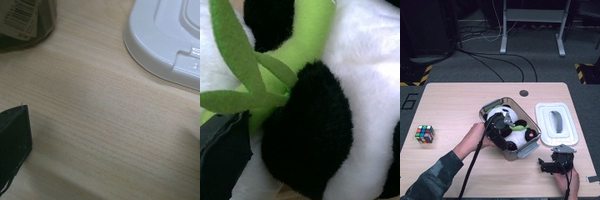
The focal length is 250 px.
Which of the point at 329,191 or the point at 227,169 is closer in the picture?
the point at 227,169

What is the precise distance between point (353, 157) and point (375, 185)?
2.1cm

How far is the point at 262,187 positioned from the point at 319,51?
0.072 meters

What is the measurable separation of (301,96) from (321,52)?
0.94 inches

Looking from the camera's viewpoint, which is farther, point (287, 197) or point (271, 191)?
point (287, 197)

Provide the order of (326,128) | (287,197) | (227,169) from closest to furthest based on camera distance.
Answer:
(227,169)
(326,128)
(287,197)

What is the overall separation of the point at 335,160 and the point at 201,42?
0.262 ft

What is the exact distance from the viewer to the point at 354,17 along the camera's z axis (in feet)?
0.392

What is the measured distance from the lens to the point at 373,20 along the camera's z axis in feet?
0.384

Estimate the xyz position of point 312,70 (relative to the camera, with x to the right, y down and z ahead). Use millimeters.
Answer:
(6, -13, 112)

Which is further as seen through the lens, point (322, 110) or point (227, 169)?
point (322, 110)

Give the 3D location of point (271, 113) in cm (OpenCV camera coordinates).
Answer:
(-1.3, 0.6, 11.5)

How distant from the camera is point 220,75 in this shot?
4.56 inches

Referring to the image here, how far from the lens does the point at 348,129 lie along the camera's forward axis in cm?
10.9

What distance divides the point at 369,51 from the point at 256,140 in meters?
0.067

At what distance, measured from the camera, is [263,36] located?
13.6 centimetres

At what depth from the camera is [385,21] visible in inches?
4.58

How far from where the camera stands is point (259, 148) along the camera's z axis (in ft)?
0.388

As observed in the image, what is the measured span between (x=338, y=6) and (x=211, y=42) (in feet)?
0.208

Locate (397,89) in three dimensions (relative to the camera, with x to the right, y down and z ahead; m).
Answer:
(0.045, -0.005, 0.109)

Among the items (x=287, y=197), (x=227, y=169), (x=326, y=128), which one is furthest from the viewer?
(x=287, y=197)

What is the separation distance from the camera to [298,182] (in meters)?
0.118

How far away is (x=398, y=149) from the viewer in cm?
10.7
